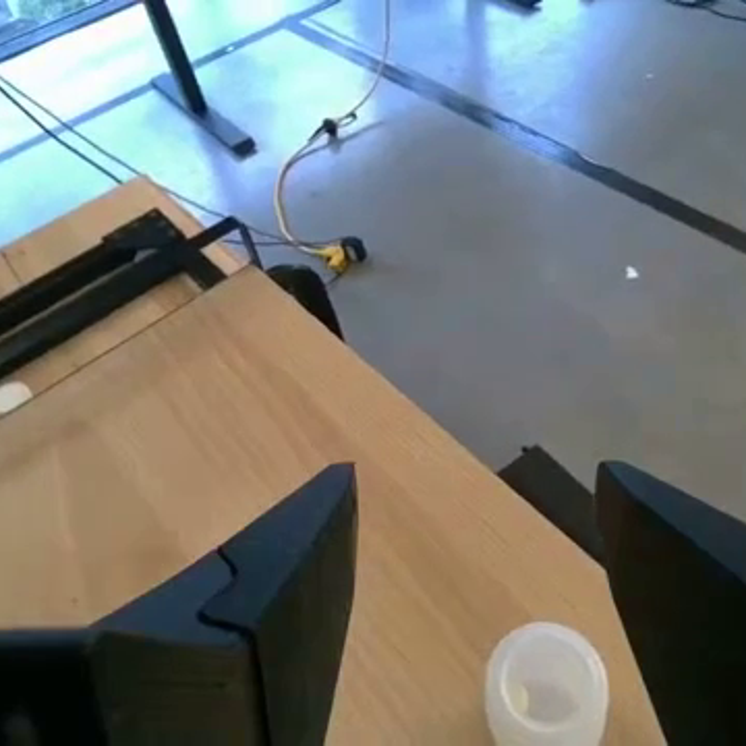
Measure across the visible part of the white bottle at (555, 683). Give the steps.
Real size ~ 3.1 cm
Edges: (485, 683), (608, 683)
Apparent size = 608 - 485 = 123 px
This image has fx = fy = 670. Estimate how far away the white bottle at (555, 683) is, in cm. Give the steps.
Depth = focal length * real size / apparent size = 670 * 3.1 / 123 = 16.9 cm
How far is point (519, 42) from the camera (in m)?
2.68
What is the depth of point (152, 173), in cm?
237.7
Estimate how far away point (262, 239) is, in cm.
206.2
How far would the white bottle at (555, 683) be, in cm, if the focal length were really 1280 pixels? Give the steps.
Depth = focal length * real size / apparent size = 1280 * 3.1 / 123 = 32.3 cm
